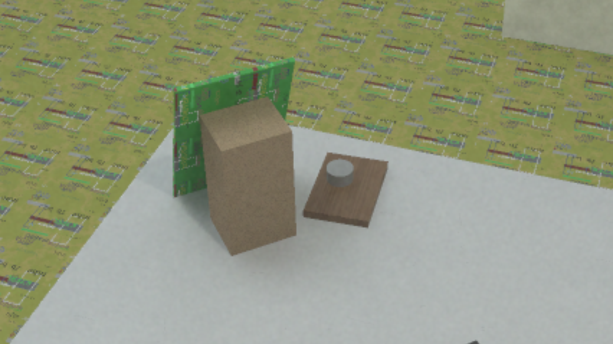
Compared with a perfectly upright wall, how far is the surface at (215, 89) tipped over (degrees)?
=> 18
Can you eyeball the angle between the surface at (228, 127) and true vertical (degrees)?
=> 90
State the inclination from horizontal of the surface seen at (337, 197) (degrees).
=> 0
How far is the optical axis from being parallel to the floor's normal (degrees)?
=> 50
